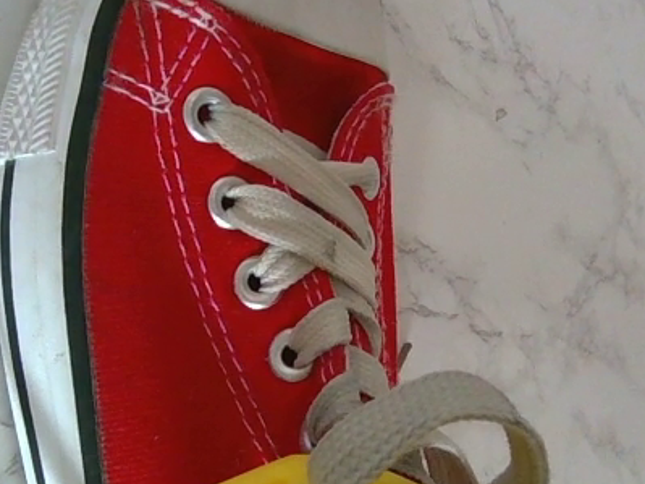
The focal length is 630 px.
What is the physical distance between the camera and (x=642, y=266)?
470mm

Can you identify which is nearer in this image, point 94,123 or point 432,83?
point 94,123

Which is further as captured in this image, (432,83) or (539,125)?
(539,125)

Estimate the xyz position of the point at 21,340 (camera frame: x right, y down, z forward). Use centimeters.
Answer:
(-5.2, 1.7, 10.7)

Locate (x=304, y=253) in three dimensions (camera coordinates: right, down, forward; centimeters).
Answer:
(-0.3, 0.2, 11.7)

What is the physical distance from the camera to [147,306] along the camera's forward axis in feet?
0.354

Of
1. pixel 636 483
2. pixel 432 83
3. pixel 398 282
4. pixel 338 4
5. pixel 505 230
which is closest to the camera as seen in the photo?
pixel 338 4

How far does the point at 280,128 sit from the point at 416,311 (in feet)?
0.393

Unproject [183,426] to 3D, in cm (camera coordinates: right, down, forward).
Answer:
(-2.4, 3.2, 10.7)

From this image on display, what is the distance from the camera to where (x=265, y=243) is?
122mm

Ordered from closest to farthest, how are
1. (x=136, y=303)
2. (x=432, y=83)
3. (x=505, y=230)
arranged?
1. (x=136, y=303)
2. (x=432, y=83)
3. (x=505, y=230)

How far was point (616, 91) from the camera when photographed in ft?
1.577

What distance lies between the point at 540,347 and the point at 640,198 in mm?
249

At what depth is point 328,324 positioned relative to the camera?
0.114 metres

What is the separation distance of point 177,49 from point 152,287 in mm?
42

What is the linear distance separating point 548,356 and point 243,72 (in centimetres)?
24.8

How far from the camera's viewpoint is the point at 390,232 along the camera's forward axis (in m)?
0.158

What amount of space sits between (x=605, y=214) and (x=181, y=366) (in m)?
0.373

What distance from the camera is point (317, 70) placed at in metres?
0.136

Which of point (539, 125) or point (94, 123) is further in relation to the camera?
point (539, 125)

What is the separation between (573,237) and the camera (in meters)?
0.364

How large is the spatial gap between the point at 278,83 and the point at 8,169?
0.175 ft

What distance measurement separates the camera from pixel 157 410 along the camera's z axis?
0.105 m
